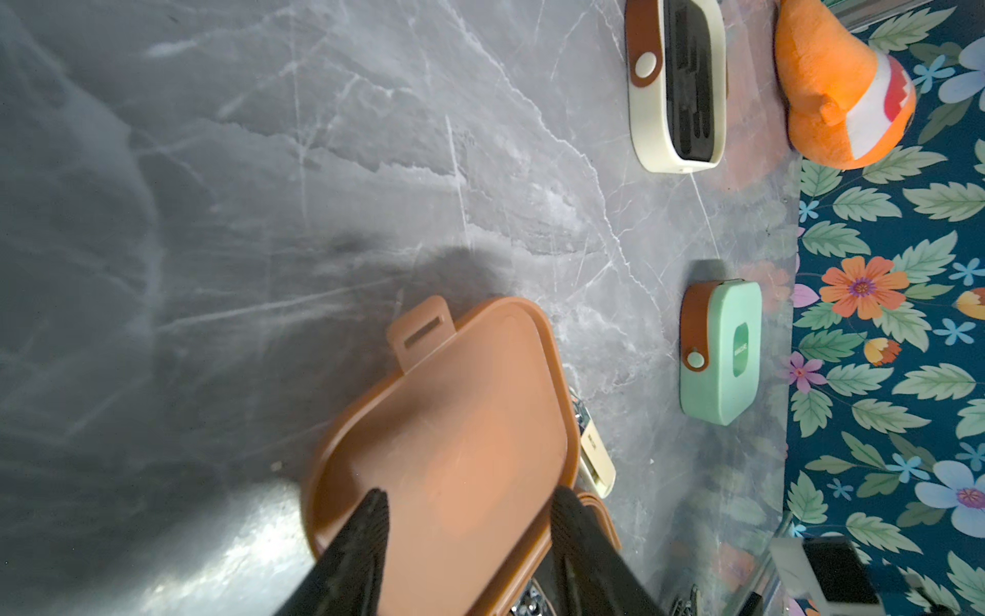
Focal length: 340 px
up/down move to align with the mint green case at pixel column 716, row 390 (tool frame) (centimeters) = down: 8.3
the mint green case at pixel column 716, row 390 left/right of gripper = right
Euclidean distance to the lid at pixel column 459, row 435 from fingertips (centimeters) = 3.7
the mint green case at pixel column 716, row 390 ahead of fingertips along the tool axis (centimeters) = 14.7
